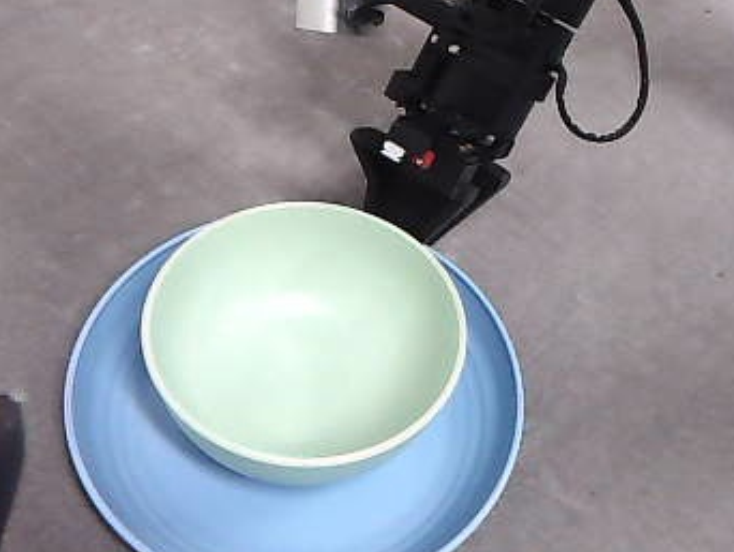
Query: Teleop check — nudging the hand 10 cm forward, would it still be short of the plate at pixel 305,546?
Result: Yep.
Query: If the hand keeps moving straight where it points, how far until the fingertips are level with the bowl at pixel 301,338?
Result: ~31.0 cm.
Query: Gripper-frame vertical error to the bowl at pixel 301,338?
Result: 16.4 cm down.
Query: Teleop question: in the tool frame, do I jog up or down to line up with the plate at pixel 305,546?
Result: Down.
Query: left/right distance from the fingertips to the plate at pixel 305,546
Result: 3.5 cm left.
